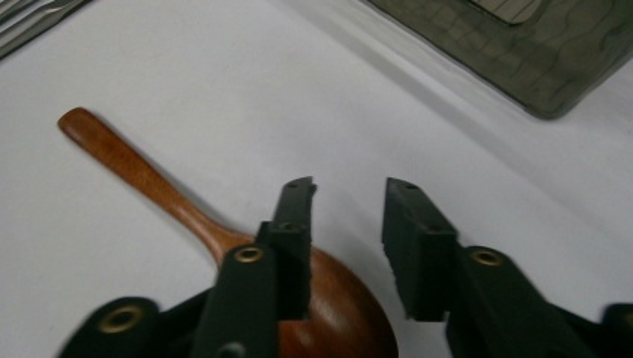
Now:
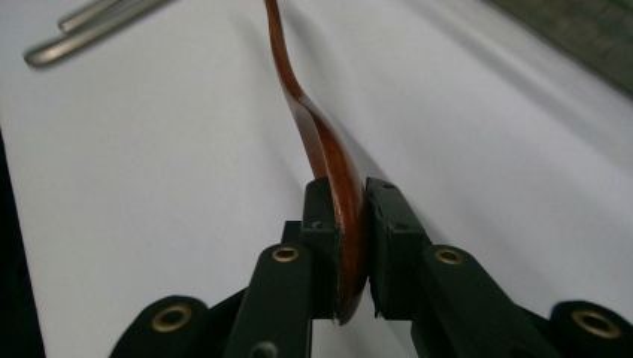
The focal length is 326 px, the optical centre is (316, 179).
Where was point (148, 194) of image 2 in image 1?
[43, 270]
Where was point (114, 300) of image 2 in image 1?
out of view
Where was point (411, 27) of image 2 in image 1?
[315, 45]
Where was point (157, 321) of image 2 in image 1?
on the gripper
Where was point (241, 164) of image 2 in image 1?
[149, 219]
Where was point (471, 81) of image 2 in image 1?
[378, 99]
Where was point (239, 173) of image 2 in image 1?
[148, 230]
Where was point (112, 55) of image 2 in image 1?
out of view
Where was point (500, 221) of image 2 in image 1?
hidden
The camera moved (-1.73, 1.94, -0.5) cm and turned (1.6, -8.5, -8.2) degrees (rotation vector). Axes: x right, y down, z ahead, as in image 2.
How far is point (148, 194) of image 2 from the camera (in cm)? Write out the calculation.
Match in image 1: (43, 270)
Lens distortion: small
Corrected for the turn = (43, 270) rotated by (-1.6, 8.5, 8.2) degrees = (106, 237)
Parallax in y = 237 − 194 = 43 px
Pixels from centre = 237 − 179 = 58 px
Depth = (focal length × move down − pixels from centre × move ahead) ÷ parallax = (326 × 1.94 − 58 × (-0.5)) ÷ 43 = (632.44 − (-29)) ÷ 43 = 661.44 ÷ 43 = 15.4 cm
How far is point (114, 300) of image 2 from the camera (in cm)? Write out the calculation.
Match in image 1: out of view, so can't triangulate
Depth by eye ≈ 13.3 cm
